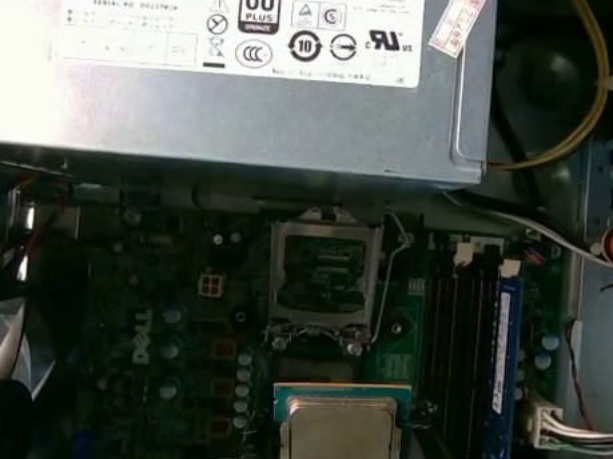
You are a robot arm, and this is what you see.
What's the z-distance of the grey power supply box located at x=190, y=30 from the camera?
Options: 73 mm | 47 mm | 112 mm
112 mm
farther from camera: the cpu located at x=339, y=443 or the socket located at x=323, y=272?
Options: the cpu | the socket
the socket
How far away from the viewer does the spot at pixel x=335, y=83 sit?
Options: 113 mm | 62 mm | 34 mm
113 mm
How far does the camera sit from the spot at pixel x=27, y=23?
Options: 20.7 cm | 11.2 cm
11.2 cm
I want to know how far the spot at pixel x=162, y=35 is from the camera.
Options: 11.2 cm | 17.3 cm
11.2 cm
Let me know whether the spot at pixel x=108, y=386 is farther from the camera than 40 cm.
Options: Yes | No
No
